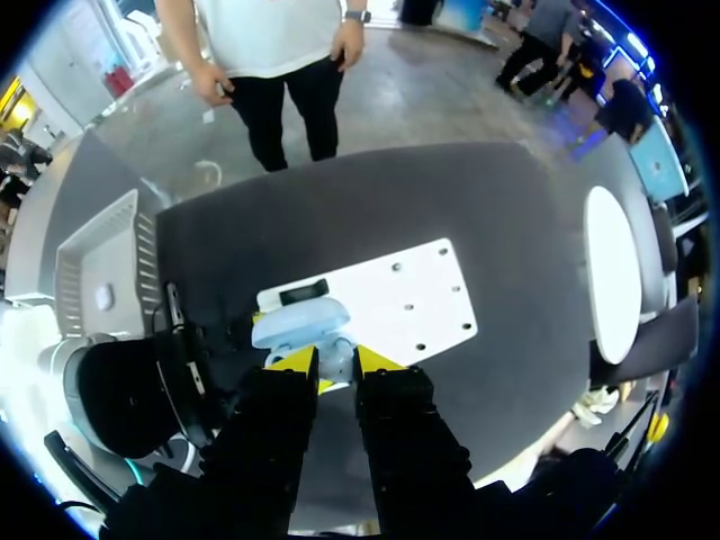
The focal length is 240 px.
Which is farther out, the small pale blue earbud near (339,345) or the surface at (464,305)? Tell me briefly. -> The surface at (464,305), by depth.
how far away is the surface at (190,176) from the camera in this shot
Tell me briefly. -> Maybe 1.157 meters.
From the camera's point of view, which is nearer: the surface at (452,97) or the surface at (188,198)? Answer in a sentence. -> The closer one is the surface at (188,198).
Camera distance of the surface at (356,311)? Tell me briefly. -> Roughly 0.317 meters.
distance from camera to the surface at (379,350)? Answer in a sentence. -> The surface at (379,350) sits about 0.308 meters away.
